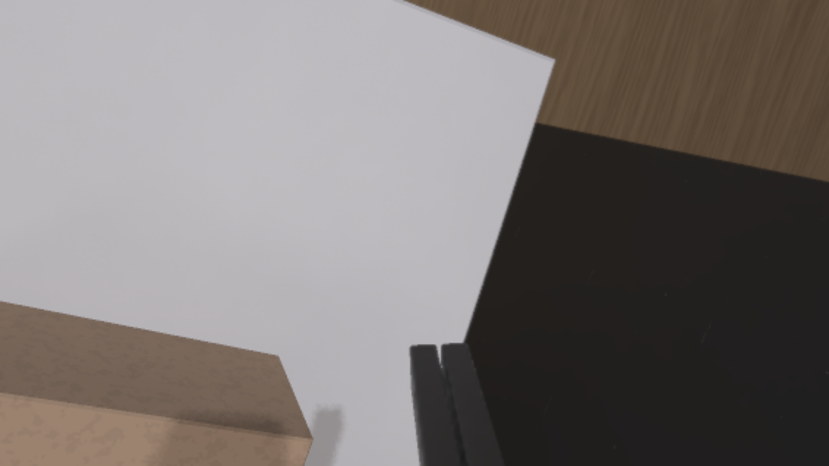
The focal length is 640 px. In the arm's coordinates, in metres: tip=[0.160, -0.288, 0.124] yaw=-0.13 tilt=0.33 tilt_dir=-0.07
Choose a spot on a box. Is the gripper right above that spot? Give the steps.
Box: pixel (88, 409)
Where the gripper would land: (286, 196)
Error right in the image ≈ -0.073 m
Error up in the image ≈ -0.039 m
Image right, in the arm's axes = (cos(yaw), sin(yaw)) = (cos(-0.13), sin(-0.13)) = (0.992, -0.130)
Image up, in the arm's axes = (-sin(yaw), cos(yaw)) = (0.130, 0.992)
Move = error right · image right + error up · image up = -0.073 · (0.992, -0.130) + (-0.039) · (0.130, 0.992) = (-0.077, -0.029) m
New position = tip + move = (0.160, -0.288) + (-0.077, -0.029) = (0.083, -0.317) m
Distance to move = √((-0.077)² + (-0.029)²) = 0.082 m
Lined up (within 0.02 m)? 0.082 ≥ 0.02, so no
